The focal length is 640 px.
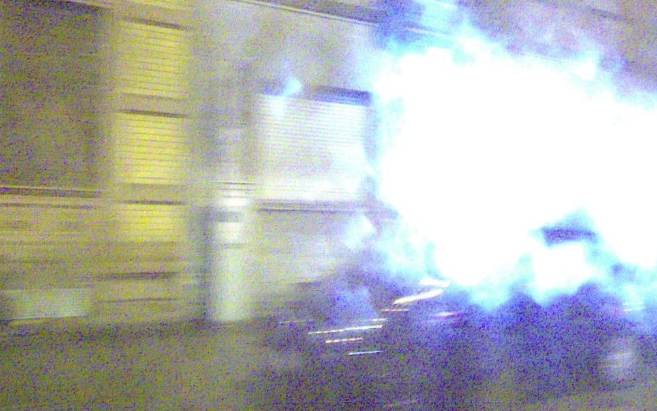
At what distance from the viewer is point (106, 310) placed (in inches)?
317

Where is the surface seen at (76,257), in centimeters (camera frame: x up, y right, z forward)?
(-58, -288, 792)

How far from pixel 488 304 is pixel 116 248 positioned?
16.5 ft

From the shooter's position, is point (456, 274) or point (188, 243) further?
point (188, 243)

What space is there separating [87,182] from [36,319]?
158 centimetres

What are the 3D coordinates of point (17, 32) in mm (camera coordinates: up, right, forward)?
(1900, -3512, 7932)

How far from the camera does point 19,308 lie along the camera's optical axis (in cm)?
759

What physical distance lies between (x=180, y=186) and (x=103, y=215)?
37.1 inches

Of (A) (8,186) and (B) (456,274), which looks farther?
(A) (8,186)

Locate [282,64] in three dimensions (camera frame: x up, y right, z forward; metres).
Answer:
(1.85, -0.60, 8.93)

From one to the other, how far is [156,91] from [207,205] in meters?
1.50

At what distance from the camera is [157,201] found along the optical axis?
330 inches

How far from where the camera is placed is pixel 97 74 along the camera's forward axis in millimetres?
8262

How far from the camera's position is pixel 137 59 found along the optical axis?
27.2 feet

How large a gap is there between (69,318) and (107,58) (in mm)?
2980

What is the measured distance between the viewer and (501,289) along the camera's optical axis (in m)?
4.95

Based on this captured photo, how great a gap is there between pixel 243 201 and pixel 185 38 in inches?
84.2

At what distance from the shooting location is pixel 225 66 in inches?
334

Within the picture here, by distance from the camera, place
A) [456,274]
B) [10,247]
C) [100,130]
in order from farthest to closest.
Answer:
[100,130], [10,247], [456,274]

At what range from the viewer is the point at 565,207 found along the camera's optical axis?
11939mm

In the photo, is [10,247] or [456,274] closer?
[456,274]

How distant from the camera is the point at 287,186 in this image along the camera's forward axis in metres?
9.25

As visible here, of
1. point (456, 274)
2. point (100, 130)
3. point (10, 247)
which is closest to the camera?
point (456, 274)
